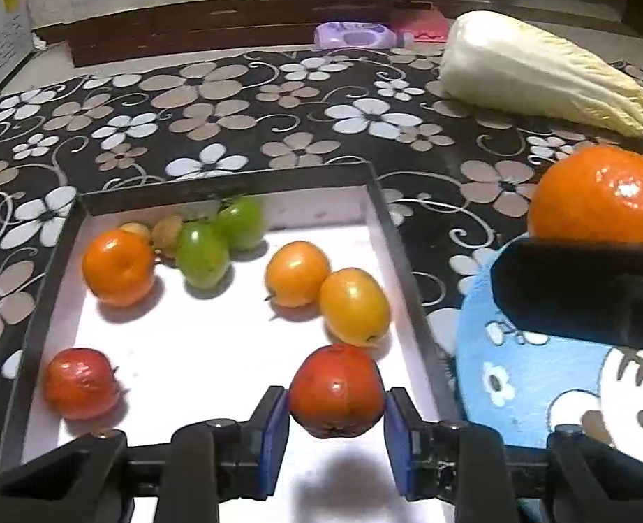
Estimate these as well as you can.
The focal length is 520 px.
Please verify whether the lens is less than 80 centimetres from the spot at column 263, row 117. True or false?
True.
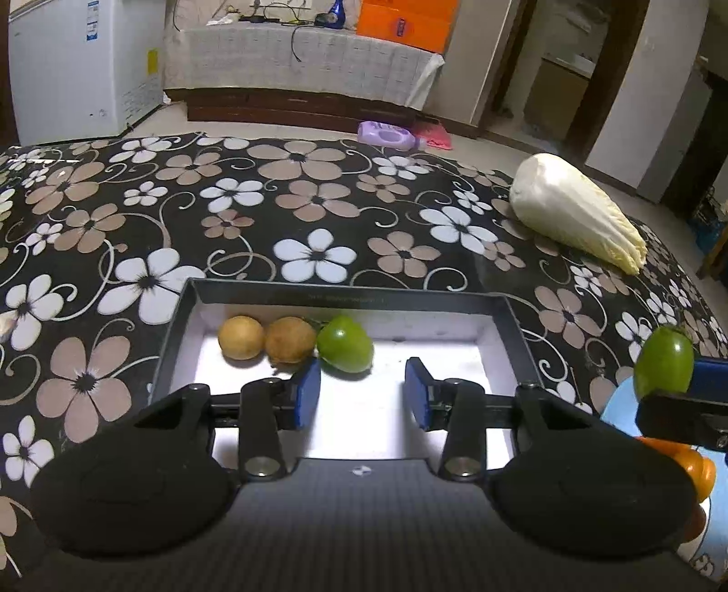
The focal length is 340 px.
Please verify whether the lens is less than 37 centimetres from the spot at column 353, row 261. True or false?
True.
